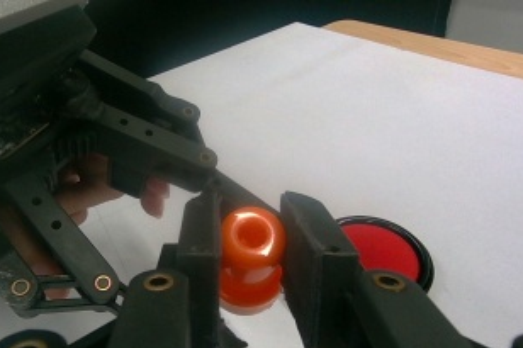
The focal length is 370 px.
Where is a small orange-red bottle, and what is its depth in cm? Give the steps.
Pixel: (252, 230)
Opposite edges: (251, 313), (254, 208)
Size in the image = √((254 - 251)² + (313 - 208)²) = 105 px
Real size ≈ 2.8 cm
Depth = focal length · real size / size in the image = 370 · 2.8 / 105 = 9.9 cm
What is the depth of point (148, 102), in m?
0.15
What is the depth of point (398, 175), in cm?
27.1
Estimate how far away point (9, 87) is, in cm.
9.9
